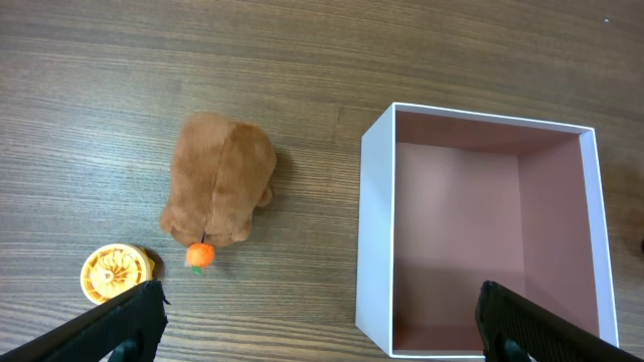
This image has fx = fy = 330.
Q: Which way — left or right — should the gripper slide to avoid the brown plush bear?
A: Right.
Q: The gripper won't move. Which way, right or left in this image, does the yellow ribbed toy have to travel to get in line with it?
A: Right.
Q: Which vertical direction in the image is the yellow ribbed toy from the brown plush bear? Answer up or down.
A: Down.
